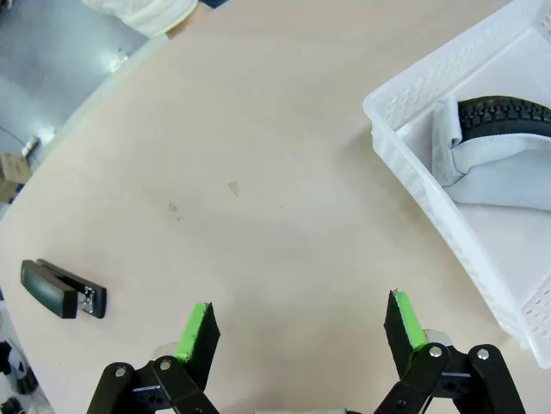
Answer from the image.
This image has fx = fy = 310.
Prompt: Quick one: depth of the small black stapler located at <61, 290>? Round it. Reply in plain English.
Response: The depth of the small black stapler located at <61, 290> is 9 inches.

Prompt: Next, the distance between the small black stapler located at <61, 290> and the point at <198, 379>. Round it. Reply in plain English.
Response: The real-world distance between the small black stapler located at <61, 290> and the point at <198, 379> is approximately 8 inches.

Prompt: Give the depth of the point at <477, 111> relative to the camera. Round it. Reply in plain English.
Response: Relative to the camera, the point at <477, 111> sits at a depth of 7 inches.

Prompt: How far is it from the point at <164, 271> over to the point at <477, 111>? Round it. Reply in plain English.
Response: In the real scene, the point at <164, 271> and the point at <477, 111> are separated by 11 inches, point to point.

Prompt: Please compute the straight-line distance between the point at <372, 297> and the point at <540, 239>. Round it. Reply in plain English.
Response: Measured in 3D, the distance from the point at <372, 297> to the point at <540, 239> is 6 inches.

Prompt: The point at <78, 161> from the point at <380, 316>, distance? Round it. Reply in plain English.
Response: The segment joining the point at <78, 161> and the point at <380, 316> has a length of 14 inches.

